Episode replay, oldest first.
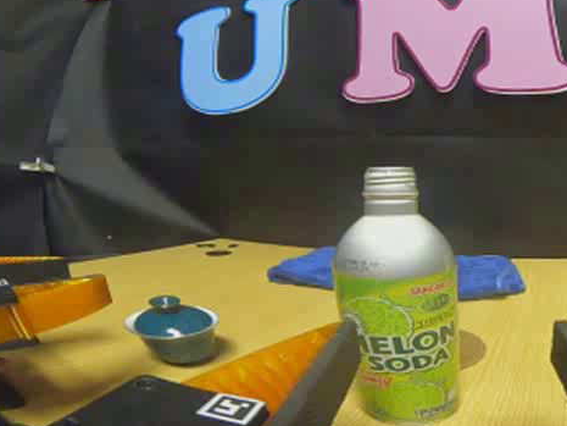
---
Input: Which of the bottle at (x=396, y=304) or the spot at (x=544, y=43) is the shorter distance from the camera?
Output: The bottle at (x=396, y=304), it seems.
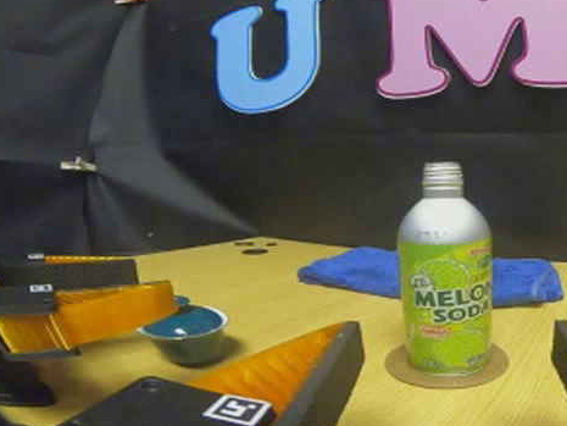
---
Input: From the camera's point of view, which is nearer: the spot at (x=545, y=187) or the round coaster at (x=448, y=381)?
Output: the round coaster at (x=448, y=381)
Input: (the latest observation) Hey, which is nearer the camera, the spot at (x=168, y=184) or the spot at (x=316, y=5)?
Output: The spot at (x=316, y=5) is closer.
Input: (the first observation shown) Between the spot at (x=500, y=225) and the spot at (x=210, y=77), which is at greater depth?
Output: Farther: the spot at (x=210, y=77)
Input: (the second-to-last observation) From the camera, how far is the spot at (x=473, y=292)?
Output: The depth is 43.2 cm.
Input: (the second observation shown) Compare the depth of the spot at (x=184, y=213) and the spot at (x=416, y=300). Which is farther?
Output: Looks like the spot at (x=184, y=213).
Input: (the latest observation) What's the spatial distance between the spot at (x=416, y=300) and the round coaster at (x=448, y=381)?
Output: About 7.7 cm.
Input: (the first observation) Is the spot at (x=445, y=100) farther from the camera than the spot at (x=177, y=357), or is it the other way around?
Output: The spot at (x=445, y=100), by depth.
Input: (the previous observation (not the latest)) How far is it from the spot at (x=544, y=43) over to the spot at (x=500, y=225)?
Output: Straight line: 32.8 cm.
